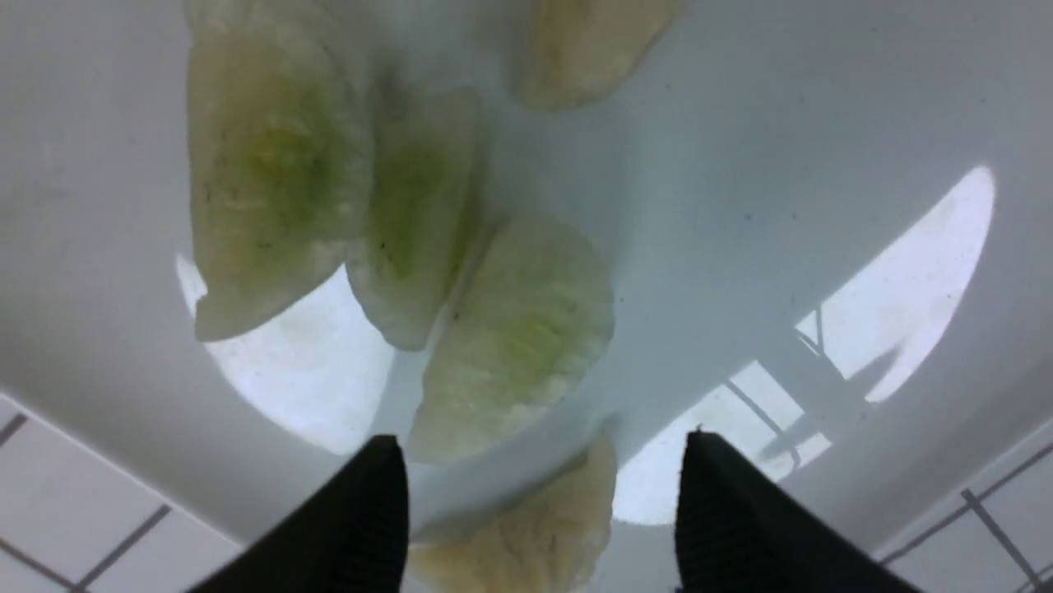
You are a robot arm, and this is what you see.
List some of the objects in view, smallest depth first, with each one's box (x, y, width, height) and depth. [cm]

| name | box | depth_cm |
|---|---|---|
| pale green dumpling | [187, 0, 186, 341] | 13.3 |
| pale green dumpling | [346, 88, 134, 262] | 14.7 |
| pale green dumpling | [408, 217, 207, 246] | 15.8 |
| pale green dumpling | [408, 433, 210, 160] | 18.0 |

